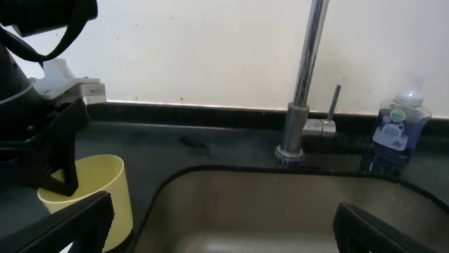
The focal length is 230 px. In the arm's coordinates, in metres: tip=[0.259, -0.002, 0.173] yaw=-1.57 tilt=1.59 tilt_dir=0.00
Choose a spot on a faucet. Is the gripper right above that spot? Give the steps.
Faucet: pixel (303, 84)
Where the gripper would land: below the image
Gap right in the image ≈ 0.127 m
Gap up in the image ≈ 0.303 m
Image right, in the arm's axes = (cos(yaw), sin(yaw)) = (cos(-1.57), sin(-1.57)) = (0.001, -1.000)
Image up, in the arm's axes = (-sin(yaw), cos(yaw)) = (1.000, 0.001)
Move = gap right · image right + gap up · image up = 0.127 · (0.001, -1.000) + 0.303 · (1.000, 0.001) = (0.303, -0.127) m
Target = tip + move = (0.259, -0.002) + (0.303, -0.127) = (0.562, -0.129) m
Distance to move = √(0.303² + (-0.127)²) = 0.329 m
Lined up (within 0.02 m)? 0.329 ≥ 0.02, so no
